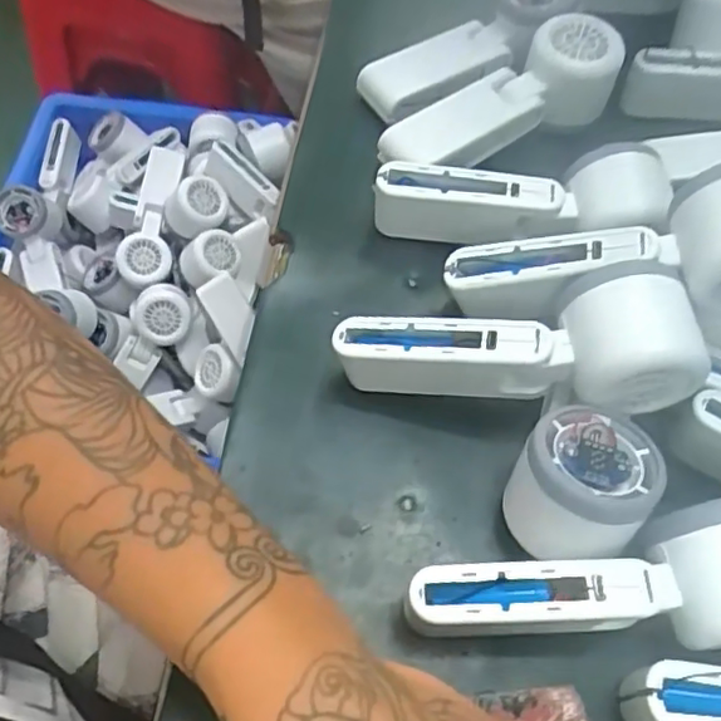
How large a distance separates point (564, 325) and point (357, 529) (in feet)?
0.445

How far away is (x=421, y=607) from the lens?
0.287 meters

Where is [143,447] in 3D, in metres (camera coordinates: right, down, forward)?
(-0.081, 0.032, 0.266)

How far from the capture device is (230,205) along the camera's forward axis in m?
0.772

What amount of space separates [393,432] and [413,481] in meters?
0.028

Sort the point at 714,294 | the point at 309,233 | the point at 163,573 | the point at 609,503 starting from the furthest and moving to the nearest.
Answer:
the point at 309,233
the point at 714,294
the point at 609,503
the point at 163,573

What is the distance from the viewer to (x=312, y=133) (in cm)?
47.4

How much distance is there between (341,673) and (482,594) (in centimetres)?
8.5

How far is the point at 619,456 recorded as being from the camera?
1.011ft

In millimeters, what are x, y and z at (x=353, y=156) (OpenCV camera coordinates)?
(-4, -126, 442)

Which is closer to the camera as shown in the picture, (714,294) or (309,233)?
(714,294)

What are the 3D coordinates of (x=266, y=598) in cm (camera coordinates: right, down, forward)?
(-3.1, 7.9, 23.8)

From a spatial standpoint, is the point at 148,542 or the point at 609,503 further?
the point at 609,503

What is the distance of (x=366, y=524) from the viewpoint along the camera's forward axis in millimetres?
338

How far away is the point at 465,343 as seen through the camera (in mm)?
327

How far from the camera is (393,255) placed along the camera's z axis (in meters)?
0.424

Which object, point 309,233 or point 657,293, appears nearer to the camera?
point 657,293

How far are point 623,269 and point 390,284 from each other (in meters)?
0.134

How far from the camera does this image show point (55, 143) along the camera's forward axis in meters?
0.867

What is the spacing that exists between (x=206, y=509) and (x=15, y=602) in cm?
27.1

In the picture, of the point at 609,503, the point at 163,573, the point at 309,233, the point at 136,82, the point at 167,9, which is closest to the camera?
the point at 163,573

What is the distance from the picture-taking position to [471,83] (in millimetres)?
437

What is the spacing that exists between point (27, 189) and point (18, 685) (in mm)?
549
